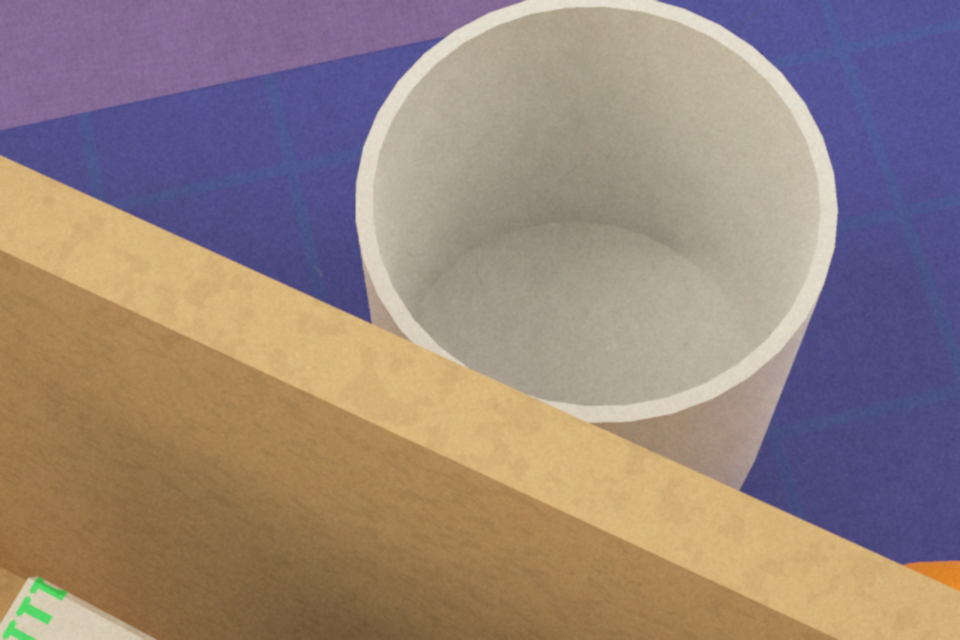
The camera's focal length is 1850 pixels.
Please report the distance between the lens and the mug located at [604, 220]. The camera is 0.430 m from the mug located at [604, 220].
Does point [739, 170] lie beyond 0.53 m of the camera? No.
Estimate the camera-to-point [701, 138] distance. Looks like 0.379 m.
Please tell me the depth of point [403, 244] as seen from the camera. Roughly 0.386 m.
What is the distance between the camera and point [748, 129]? Looks like 0.361 m.
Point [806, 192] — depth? Its depth is about 0.344 m.
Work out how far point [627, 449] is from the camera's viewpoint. Its depth is about 0.182 m.
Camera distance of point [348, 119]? About 0.448 m from the camera.
